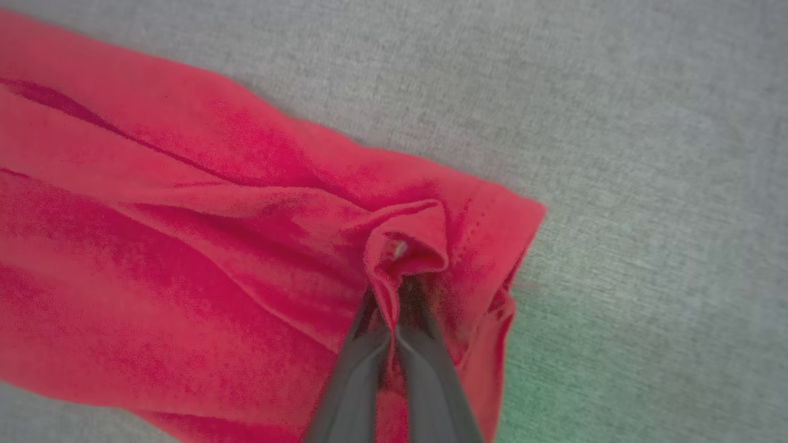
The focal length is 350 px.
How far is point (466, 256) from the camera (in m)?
0.100
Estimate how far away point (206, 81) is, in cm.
11.4
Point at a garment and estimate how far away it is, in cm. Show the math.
Position in the image: (176, 227)
Edges: (138, 416), (261, 99)
Size in the image = √((261 − 138)² + (416 − 99)²) = 340 px
Real size ≈ 11.7 cm
Depth = focal length × real size / size in the image = 350 × 11.7 / 340 = 12.0 cm
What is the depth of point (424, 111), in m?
0.116
